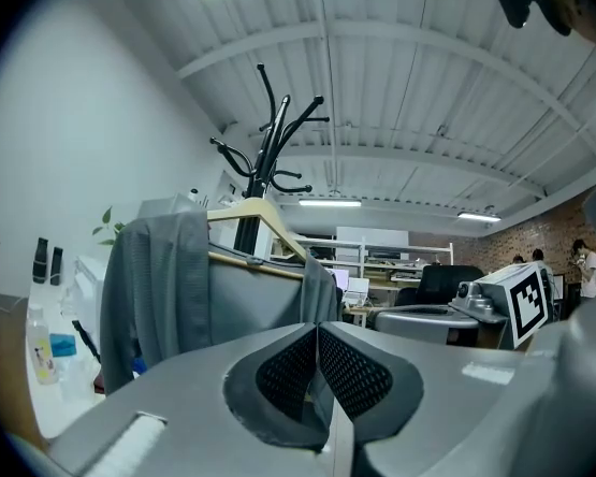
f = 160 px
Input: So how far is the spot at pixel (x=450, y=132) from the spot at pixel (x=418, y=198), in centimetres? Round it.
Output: 171
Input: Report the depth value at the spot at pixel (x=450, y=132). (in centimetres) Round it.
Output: 122
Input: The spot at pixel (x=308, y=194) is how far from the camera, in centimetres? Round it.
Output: 355
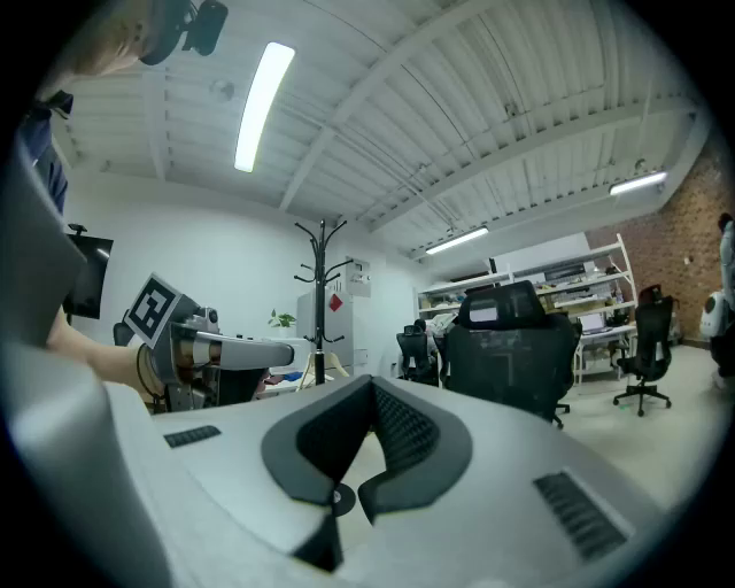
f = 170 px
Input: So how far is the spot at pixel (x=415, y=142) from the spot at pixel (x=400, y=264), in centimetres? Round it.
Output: 229
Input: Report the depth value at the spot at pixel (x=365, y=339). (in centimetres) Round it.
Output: 247
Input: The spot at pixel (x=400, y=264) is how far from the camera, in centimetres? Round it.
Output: 349
